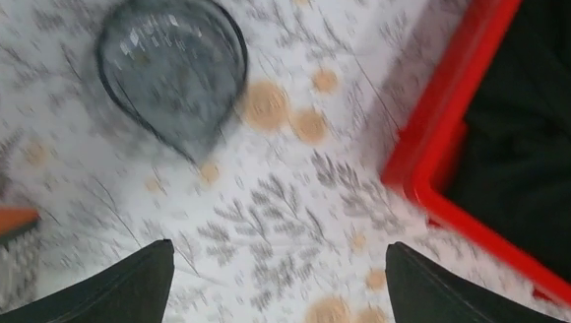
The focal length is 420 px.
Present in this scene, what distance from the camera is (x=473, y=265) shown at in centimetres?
39.2

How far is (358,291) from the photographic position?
1.163 ft

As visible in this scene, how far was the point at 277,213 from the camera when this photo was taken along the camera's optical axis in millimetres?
333

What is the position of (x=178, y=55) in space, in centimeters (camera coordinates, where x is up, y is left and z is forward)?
(7.6, 7.7, 31.1)

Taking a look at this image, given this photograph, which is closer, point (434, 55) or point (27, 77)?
point (27, 77)

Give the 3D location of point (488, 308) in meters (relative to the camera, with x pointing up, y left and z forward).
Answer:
(-0.030, -0.042, 0.084)

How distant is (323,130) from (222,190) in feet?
0.31

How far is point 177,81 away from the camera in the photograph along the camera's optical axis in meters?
0.31

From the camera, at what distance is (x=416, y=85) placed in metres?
0.38

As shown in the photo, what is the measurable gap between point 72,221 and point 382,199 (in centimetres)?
24.2

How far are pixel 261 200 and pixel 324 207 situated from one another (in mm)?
54

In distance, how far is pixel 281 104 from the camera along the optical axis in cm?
33.7

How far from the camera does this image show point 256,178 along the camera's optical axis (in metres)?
0.33

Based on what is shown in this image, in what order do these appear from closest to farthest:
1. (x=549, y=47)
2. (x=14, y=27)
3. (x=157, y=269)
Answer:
(x=157, y=269)
(x=14, y=27)
(x=549, y=47)

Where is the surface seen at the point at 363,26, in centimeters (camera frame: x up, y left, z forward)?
(11.2, -6.5, 36.1)

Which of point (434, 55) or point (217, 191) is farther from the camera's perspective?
point (434, 55)

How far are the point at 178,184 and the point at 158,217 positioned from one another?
2.8 cm

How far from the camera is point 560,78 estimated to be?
332mm

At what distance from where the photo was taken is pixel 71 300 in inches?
3.49

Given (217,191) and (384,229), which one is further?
(384,229)

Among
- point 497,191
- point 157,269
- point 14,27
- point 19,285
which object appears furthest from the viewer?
point 497,191

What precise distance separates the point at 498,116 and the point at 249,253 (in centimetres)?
23.5

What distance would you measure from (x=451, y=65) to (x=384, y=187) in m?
0.11
